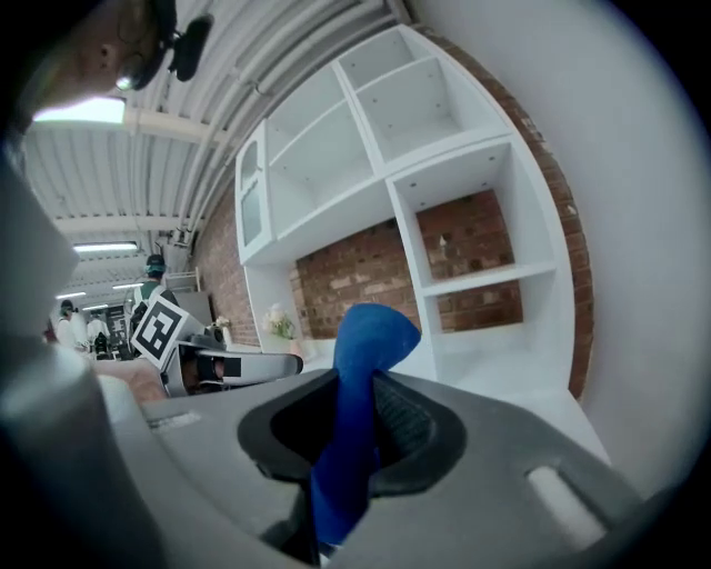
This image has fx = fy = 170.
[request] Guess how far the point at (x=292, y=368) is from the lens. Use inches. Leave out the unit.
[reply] 6.2
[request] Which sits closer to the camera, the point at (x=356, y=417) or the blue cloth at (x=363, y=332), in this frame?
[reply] point at (x=356, y=417)
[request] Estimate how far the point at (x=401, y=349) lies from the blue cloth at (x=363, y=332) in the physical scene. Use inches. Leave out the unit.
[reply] 1.2
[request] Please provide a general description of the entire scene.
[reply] The fisheye view shows a grey gripper with dark jaws holding a blue item in front of a largely empty white shelving unit set against a brick wall. To the left, there is a second device bearing a black-and-white square marker, along with a flower arrangement. People are visible in the background beneath a white ceiling with bright lights.
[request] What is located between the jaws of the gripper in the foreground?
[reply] A blue object, which appears to be soft, is held between the jaws of the gripper.
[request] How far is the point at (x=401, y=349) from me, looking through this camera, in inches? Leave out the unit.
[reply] 4.6
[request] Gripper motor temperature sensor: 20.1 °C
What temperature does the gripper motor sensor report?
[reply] The gripper motor sensor reports a temperature of 20.1 °C.
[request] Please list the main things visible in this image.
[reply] Gripper, blue object, white shelving, brick wall, flowers, ceiling lights, people, black-and-white marker
